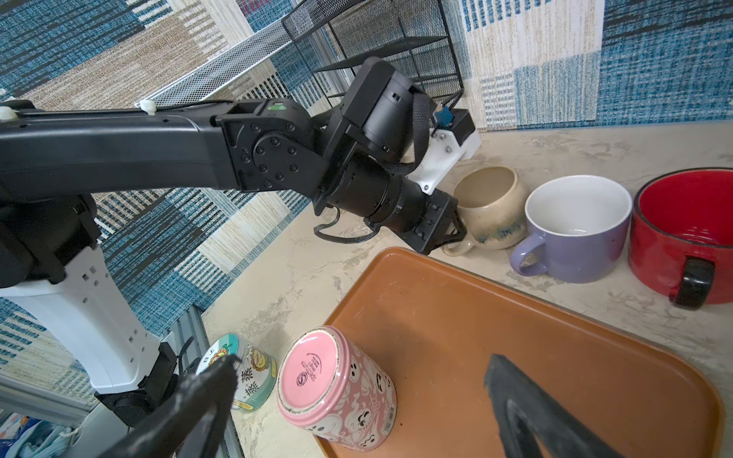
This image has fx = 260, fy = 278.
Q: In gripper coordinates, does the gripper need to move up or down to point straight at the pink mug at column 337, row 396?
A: down
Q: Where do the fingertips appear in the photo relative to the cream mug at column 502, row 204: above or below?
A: below
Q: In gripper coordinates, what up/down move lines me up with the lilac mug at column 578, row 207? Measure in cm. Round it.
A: down: 3cm
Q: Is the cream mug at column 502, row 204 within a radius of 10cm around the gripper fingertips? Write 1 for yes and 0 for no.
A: 0
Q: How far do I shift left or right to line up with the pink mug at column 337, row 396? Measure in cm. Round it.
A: left: 2cm
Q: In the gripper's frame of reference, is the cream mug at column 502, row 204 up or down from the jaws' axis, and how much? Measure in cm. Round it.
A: down: 3cm
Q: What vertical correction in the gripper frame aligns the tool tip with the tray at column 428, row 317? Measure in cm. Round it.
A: down: 18cm
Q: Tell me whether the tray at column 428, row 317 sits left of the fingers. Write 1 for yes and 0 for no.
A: 0
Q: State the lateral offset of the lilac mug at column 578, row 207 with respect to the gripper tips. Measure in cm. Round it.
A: right: 26cm
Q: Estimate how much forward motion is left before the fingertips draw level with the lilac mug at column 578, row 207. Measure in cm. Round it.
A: approx. 21cm
